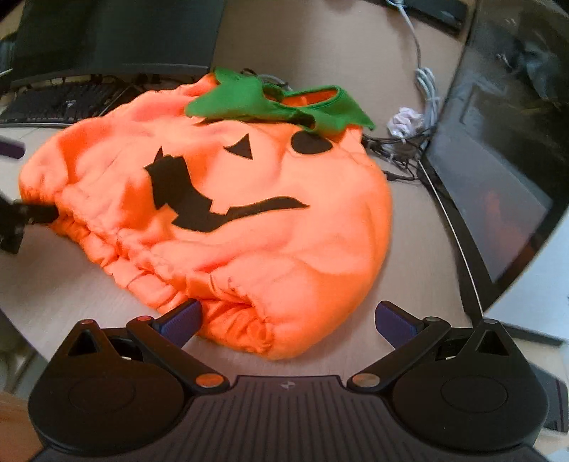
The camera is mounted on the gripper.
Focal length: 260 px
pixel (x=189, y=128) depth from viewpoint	25.4 centimeters.
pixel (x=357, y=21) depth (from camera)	36.2 centimeters.
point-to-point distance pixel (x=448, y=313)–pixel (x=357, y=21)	49.3 centimeters.
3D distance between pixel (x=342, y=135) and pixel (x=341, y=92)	5.9 centimeters.
